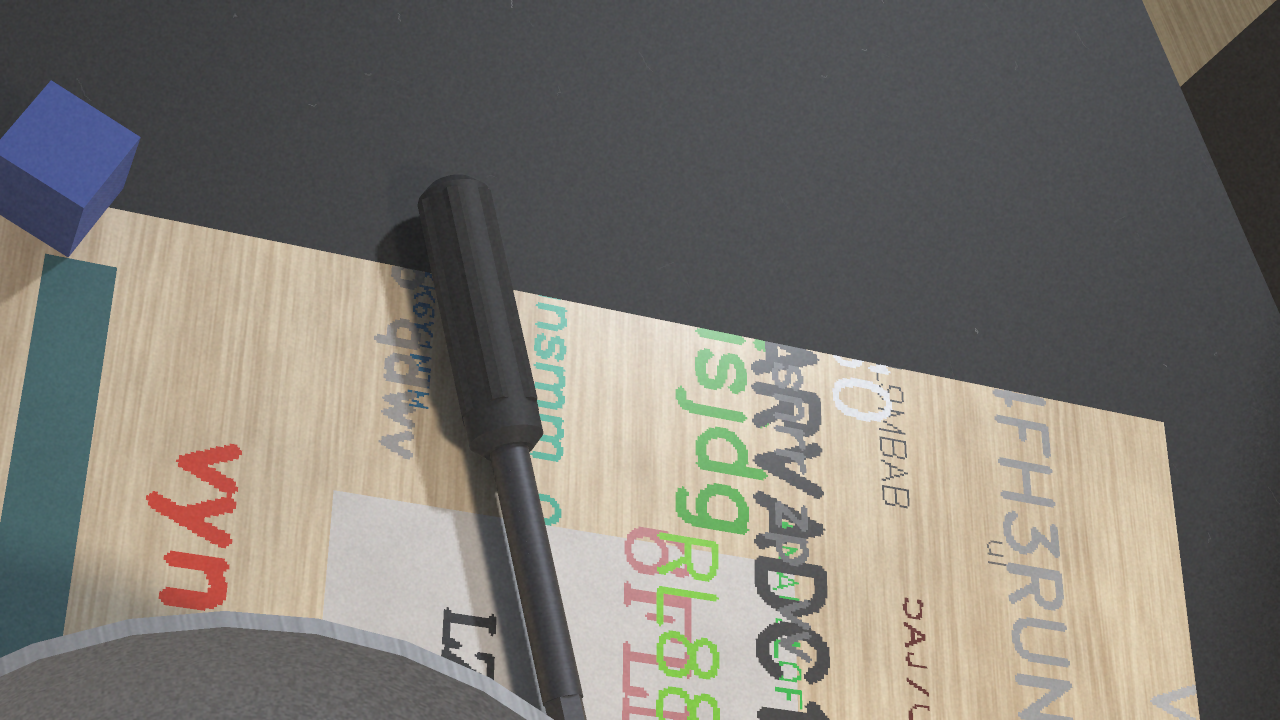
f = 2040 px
From this vantage point, how far off is the point at [565, 619]? Report lengths in cm. Leave out the unit. -> 45.9
Need depth of the screwdriver at [500, 409] from the camera. Report lengths in cm. Leave out the unit. -> 47.0
The point at [768, 403] vs the point at [571, 693], which is nearer the lens? -> point at [571, 693]
distance camera the cube at [62, 167]
Report lengths in cm. Leave out the unit. -> 44.8
Is the point at [225, 675] more than 20 centimeters from where the picture was taken? -> Yes.
